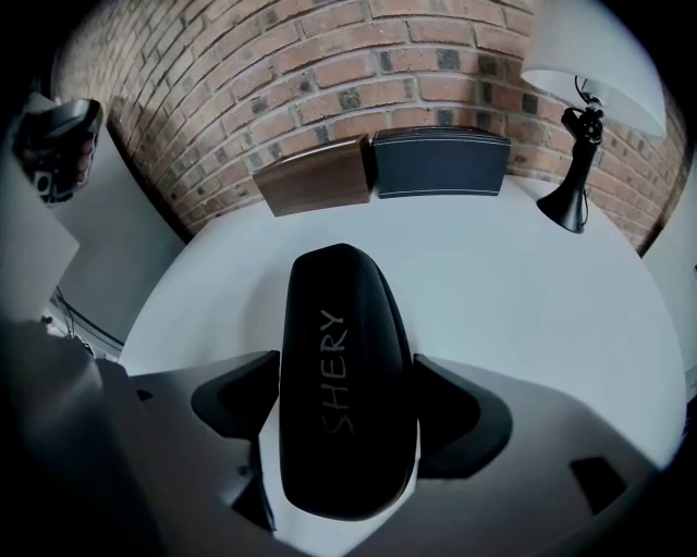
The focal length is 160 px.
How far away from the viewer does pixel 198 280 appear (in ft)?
0.872

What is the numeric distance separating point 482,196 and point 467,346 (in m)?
0.253

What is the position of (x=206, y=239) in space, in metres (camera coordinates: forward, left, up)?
(0.394, 0.428, 0.108)

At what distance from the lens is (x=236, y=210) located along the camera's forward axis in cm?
46.3

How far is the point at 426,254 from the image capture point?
173mm

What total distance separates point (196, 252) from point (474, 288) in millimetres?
599

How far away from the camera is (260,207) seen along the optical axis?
0.403 metres

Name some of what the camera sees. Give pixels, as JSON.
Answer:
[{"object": "black oblong case", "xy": [345, 369]}]

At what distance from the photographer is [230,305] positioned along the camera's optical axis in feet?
0.645

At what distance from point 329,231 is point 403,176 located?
0.471ft

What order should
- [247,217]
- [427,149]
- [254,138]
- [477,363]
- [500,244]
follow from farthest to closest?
[247,217] → [254,138] → [427,149] → [500,244] → [477,363]

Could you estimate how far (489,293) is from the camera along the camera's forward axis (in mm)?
127

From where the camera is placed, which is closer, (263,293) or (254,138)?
(263,293)

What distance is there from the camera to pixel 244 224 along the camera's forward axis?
35.8 cm

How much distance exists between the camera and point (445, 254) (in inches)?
6.55

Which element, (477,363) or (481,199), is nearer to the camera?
(477,363)

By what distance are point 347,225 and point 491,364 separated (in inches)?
9.19

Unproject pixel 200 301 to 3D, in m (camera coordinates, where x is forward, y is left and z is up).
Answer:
(0.221, 0.251, -0.044)
